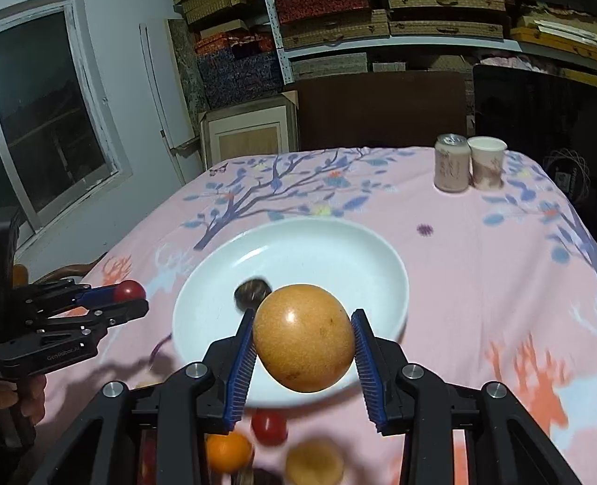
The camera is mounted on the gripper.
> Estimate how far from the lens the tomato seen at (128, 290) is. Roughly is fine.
22 cm
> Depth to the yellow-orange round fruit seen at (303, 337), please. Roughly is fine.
9 cm
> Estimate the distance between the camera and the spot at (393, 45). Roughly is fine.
103 cm
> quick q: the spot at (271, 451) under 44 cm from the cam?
yep
